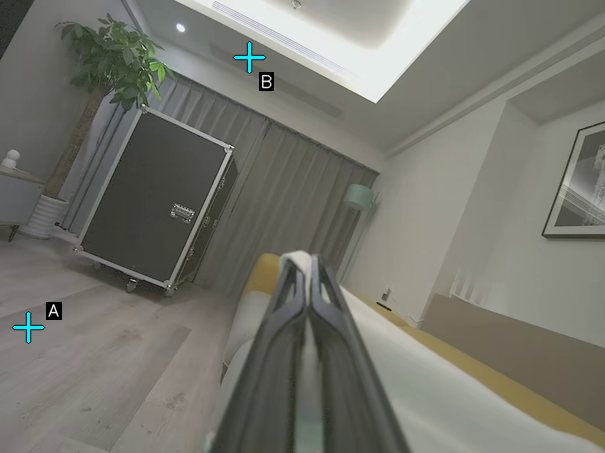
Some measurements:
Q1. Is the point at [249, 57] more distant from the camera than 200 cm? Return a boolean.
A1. True

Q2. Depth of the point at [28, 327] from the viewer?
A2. 127 cm.

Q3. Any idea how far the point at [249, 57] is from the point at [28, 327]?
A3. 279 cm.

